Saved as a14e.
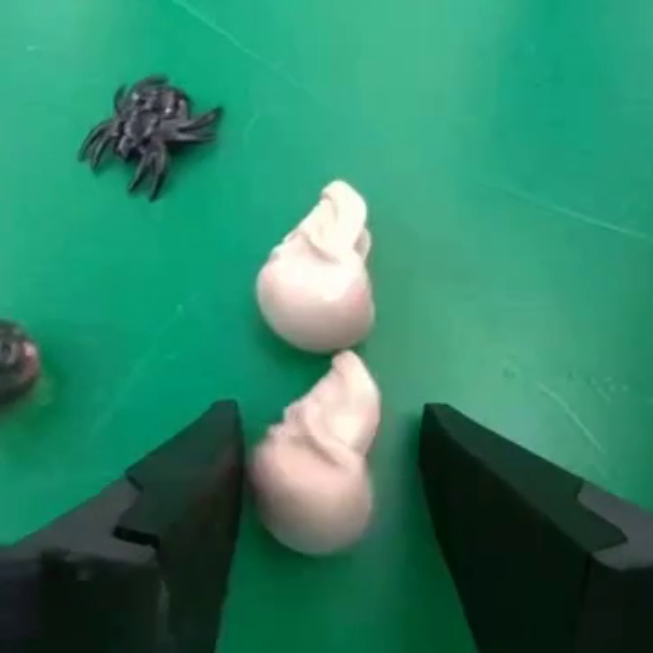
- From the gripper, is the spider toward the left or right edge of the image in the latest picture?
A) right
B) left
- B) left
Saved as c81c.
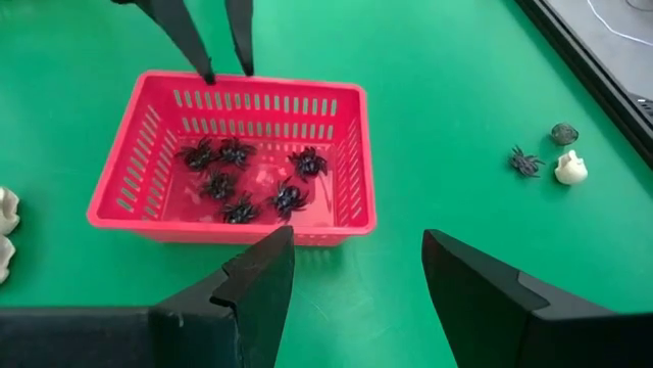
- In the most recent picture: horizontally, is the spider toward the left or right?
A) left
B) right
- B) right
